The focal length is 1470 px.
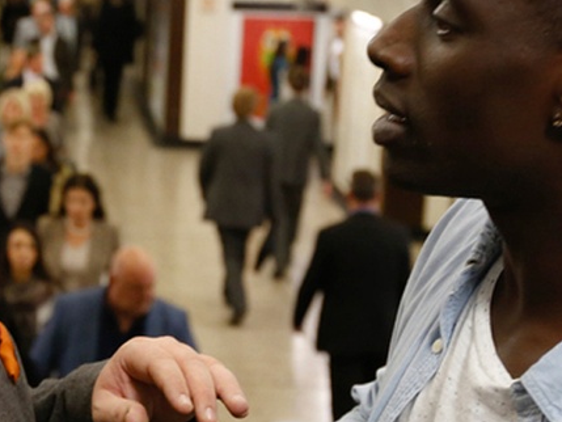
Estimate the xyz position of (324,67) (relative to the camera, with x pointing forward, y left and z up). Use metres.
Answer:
(19.21, -0.55, 1.85)

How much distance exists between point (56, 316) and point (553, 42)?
165 inches

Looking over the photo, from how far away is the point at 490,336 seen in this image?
6.54 ft

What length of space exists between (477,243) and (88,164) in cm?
1603

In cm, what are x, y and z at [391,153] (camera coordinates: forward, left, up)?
(196, -14, 7)

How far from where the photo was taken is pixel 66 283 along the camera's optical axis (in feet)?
23.9

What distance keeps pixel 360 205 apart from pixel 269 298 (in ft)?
13.3

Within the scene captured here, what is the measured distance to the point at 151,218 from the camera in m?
14.6

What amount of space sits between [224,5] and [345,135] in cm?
407

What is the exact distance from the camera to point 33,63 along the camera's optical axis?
42.4 feet

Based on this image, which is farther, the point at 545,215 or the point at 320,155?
the point at 320,155

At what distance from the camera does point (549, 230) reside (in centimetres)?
186

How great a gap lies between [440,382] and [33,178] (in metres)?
6.10

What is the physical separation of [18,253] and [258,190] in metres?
4.59

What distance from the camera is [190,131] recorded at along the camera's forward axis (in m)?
19.7

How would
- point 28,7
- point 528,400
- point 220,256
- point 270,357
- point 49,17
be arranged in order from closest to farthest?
point 528,400
point 270,357
point 220,256
point 49,17
point 28,7

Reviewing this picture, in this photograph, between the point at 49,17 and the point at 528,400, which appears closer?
the point at 528,400

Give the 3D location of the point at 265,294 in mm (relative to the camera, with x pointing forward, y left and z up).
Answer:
(12169, 133, -684)

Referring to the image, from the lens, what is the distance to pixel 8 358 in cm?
218

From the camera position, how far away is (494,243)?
6.95ft

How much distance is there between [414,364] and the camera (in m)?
2.07

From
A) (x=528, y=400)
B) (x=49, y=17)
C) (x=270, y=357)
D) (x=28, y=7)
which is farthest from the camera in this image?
(x=28, y=7)

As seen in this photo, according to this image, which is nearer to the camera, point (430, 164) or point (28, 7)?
point (430, 164)
